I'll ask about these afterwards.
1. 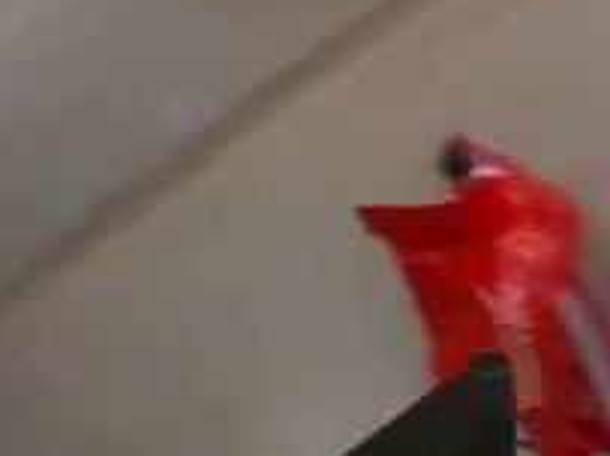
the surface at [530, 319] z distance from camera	13 centimetres
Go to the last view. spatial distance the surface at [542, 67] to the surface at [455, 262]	3 centimetres
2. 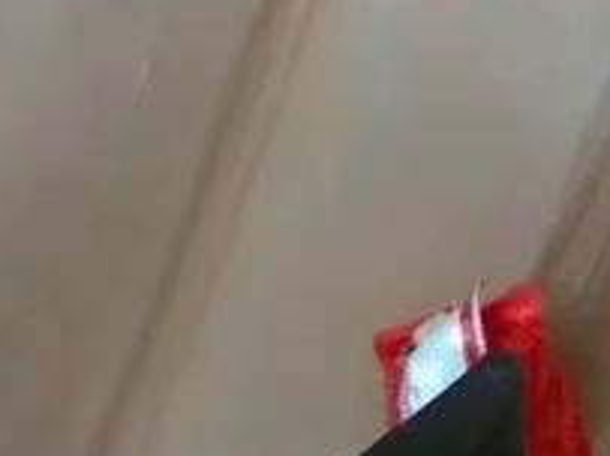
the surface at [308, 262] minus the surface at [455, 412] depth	8 centimetres
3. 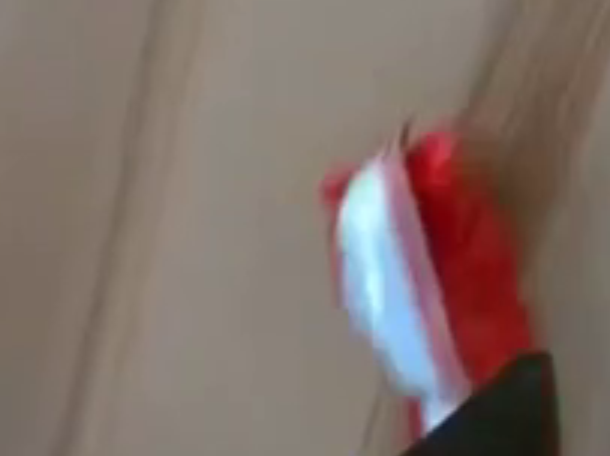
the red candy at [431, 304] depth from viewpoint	16 centimetres
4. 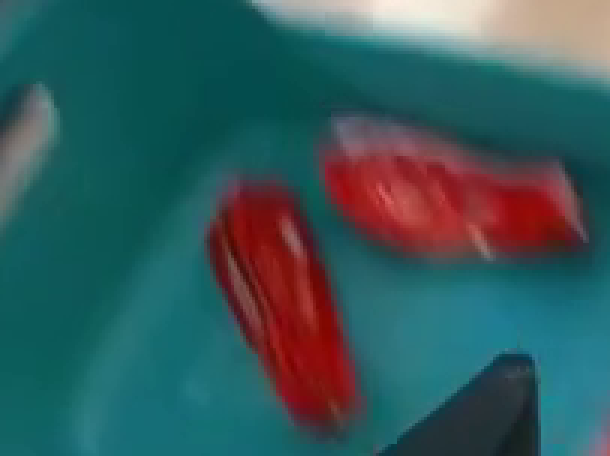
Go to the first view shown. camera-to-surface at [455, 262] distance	13 centimetres
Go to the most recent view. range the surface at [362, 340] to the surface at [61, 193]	8 centimetres
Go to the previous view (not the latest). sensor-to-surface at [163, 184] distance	19 centimetres
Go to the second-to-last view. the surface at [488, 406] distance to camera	9 centimetres
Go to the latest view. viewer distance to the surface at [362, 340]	27 centimetres
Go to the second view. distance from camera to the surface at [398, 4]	16 centimetres
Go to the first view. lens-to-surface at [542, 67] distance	14 centimetres
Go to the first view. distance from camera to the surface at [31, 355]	17 centimetres
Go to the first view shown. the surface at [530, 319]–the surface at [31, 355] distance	9 centimetres
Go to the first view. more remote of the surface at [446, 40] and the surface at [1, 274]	the surface at [1, 274]
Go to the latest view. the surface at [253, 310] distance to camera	27 centimetres
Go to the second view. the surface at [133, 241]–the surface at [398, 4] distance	6 centimetres
